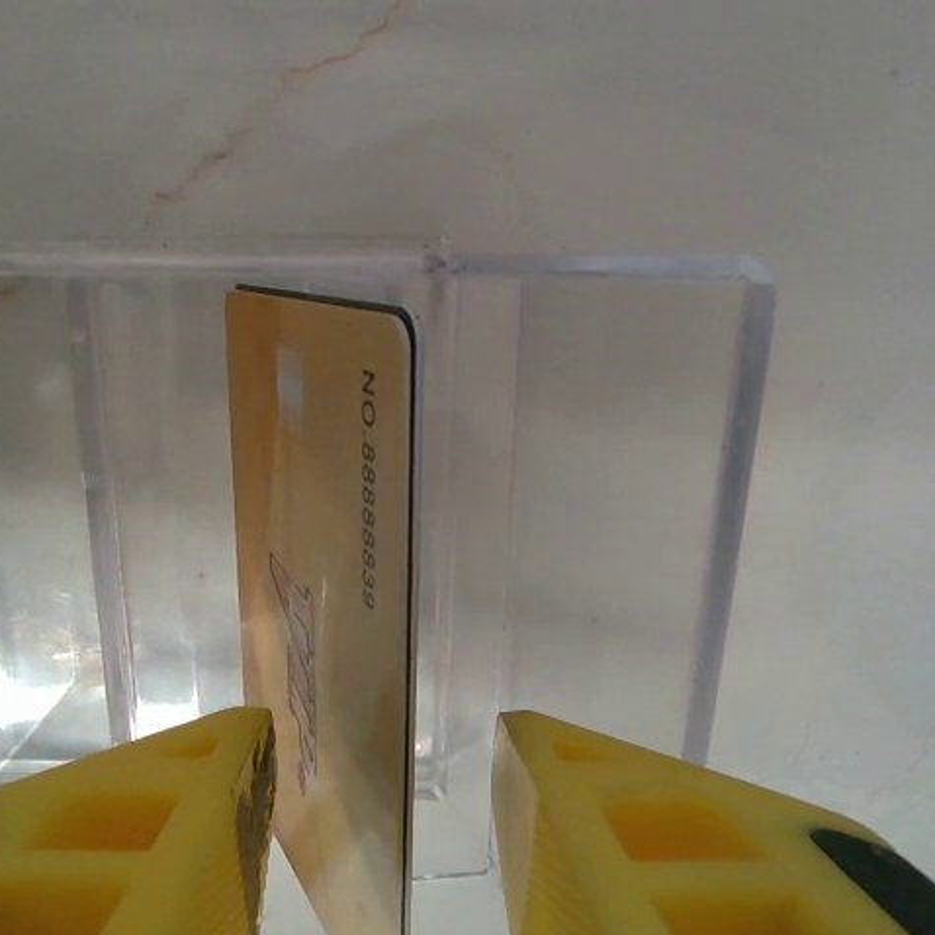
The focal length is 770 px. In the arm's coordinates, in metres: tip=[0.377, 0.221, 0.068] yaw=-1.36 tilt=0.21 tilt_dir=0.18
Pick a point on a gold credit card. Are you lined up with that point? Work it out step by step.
Gold credit card: at (319, 568)
Where the gripper would land: (384, 744)
Offset right in the image ≈ -0.008 m
Offset up in the image ≈ 0.021 m
Image right, in the arm's axes = (cos(yaw), sin(yaw)) = (cos(-1.36), sin(-1.36)) = (0.209, -0.978)
Image up, in the arm's axes = (-sin(yaw), cos(yaw)) = (0.978, 0.209)
Move = offset right × image right + offset up × image up = -0.008 × (0.209, -0.978) + 0.021 × (0.978, 0.209) = (0.019, 0.012) m
New position = tip + move = (0.377, 0.221) + (0.019, 0.012) = (0.396, 0.233) m
Length of the move = √(0.019² + 0.012²) = 0.022 m
Lined up (within 0.02 m)? 0.022 ≥ 0.02, so no
